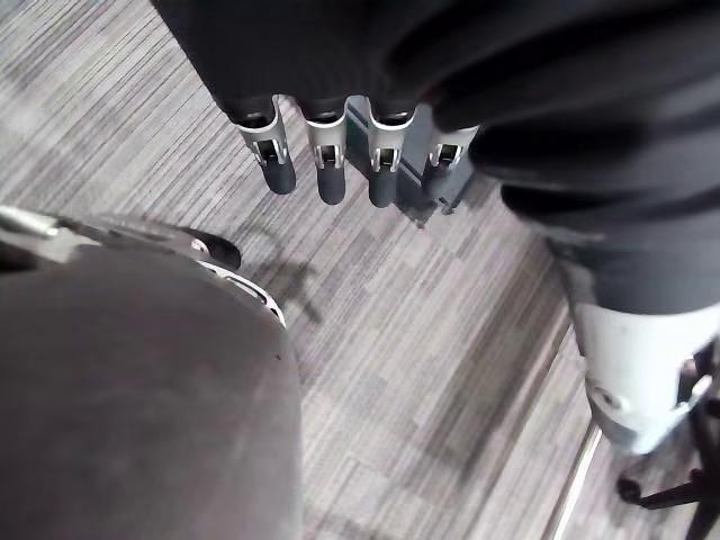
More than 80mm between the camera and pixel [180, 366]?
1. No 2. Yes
2
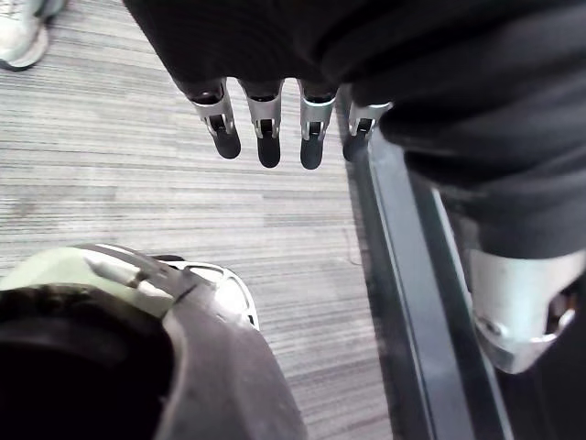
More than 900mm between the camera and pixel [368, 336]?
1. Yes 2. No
2
